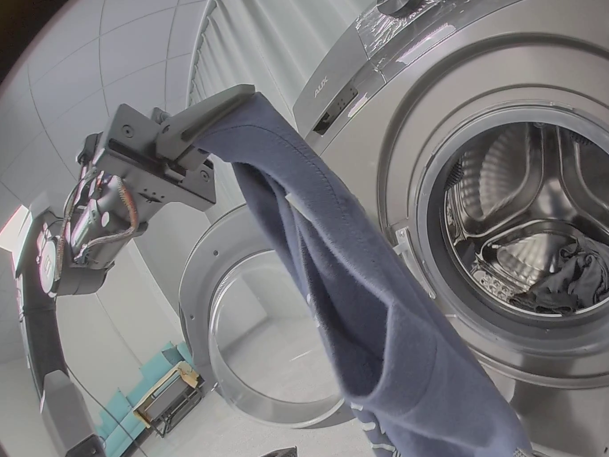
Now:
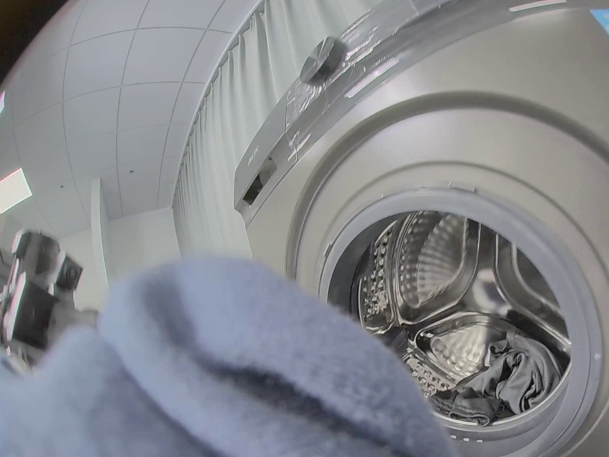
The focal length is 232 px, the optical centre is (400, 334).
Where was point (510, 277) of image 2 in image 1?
[575, 186]
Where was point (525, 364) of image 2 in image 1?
[595, 264]
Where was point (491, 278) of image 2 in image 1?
[558, 187]
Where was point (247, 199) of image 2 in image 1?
[318, 130]
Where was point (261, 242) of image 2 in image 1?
[341, 167]
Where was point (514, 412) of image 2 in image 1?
[590, 305]
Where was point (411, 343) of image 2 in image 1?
[477, 255]
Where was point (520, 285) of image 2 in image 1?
[585, 192]
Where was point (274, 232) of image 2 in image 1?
[358, 155]
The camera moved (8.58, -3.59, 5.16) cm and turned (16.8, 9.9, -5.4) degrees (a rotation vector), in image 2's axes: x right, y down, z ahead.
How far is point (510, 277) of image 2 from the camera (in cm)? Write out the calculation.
Match in image 1: (575, 186)
Lens distortion: too large to triangulate
Depth ≈ 40.5 cm
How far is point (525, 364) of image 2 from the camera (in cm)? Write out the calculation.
Match in image 1: (595, 264)
Lens distortion: too large to triangulate
Depth ≈ 35.5 cm
